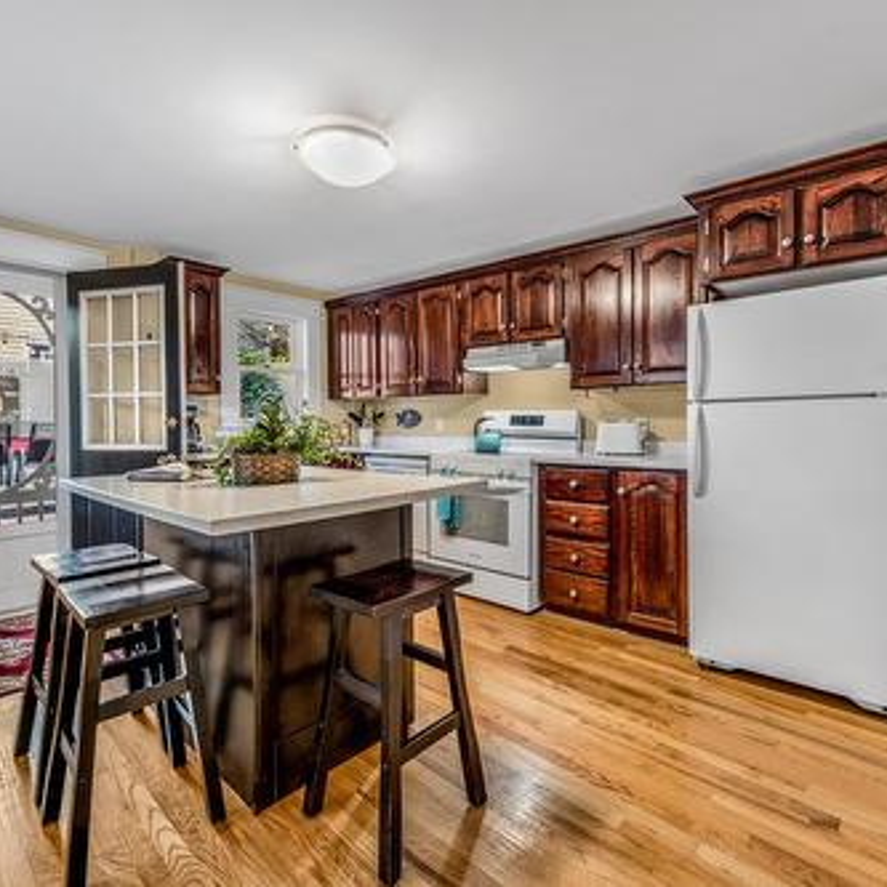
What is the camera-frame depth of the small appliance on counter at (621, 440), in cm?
354.5
